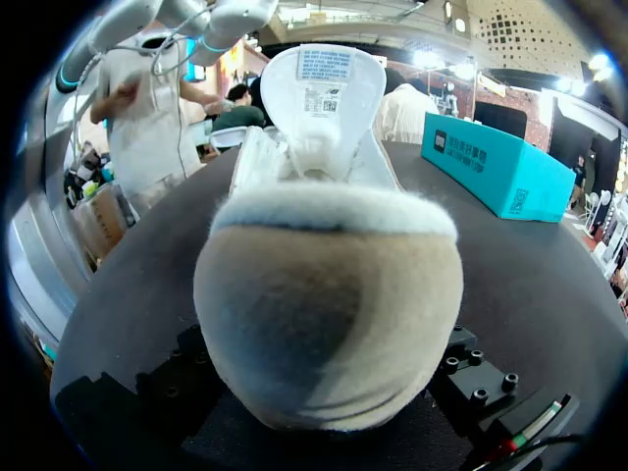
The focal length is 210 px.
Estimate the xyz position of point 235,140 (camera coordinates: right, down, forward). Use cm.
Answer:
(-73.8, -80.0, 138.9)

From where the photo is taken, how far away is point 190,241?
21.5 centimetres

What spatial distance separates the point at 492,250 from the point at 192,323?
322 mm

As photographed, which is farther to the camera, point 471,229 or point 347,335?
point 471,229

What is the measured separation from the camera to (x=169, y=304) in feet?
0.46

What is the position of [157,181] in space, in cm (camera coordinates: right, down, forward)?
(-63.5, -22.5, 55.2)

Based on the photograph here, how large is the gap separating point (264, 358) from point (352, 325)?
0.071 feet

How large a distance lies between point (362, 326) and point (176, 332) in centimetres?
16.1

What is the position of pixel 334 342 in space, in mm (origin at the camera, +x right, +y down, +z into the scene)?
(1, 22, 40)

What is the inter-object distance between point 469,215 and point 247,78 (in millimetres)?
4778

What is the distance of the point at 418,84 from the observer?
0.96 meters

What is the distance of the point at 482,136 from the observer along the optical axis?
26.4 centimetres

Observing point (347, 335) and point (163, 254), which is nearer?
point (347, 335)

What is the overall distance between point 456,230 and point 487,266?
0.07 m

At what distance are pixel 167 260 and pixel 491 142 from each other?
514 mm

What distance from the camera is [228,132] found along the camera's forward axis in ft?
4.33

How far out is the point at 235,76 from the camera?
9.385ft

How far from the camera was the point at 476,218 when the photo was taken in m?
0.26

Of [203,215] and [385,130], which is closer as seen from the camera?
[203,215]

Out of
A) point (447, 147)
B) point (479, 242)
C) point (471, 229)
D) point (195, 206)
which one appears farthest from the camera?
point (447, 147)

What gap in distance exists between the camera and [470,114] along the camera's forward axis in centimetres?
356.3

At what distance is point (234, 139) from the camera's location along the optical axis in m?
1.38

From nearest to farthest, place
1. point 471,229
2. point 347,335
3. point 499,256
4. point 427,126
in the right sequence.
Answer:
1. point 347,335
2. point 499,256
3. point 471,229
4. point 427,126
